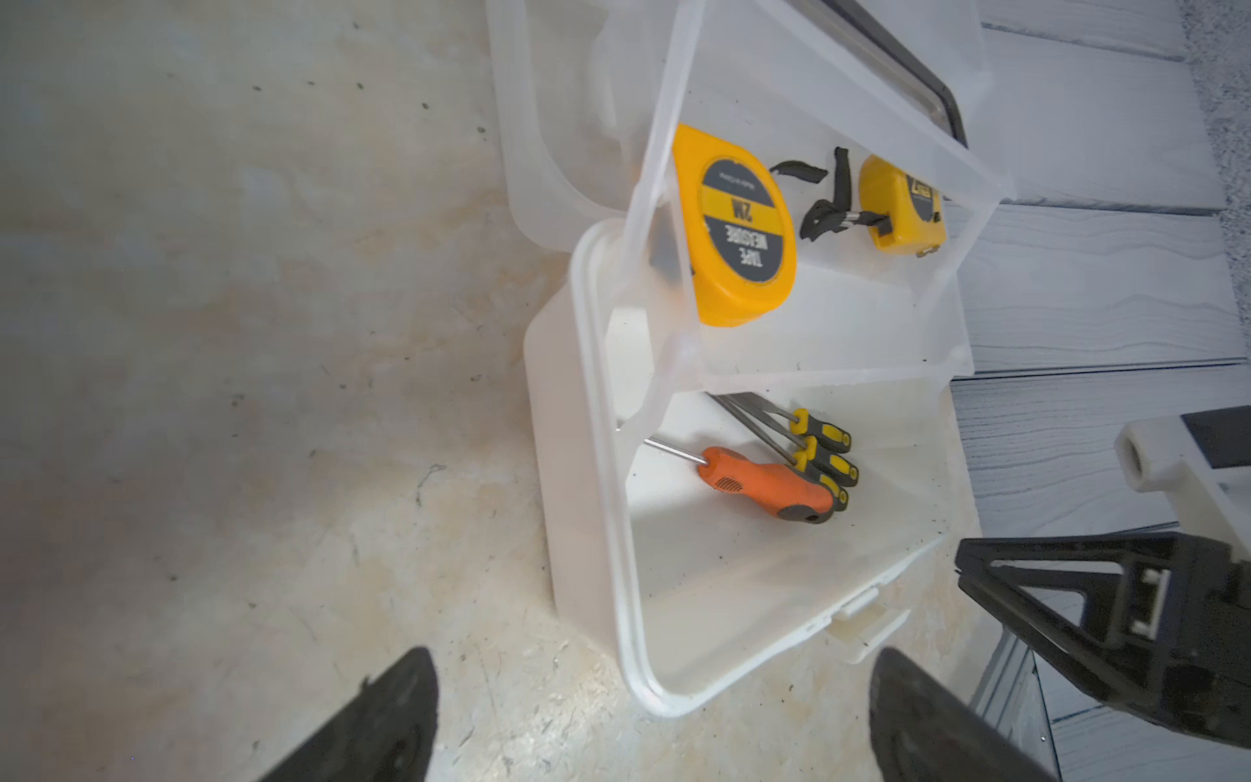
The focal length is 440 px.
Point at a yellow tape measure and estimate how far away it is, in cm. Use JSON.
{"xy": [740, 232], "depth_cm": 14.3}
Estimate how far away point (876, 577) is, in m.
0.229
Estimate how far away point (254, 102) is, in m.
0.147
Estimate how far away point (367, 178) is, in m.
0.165
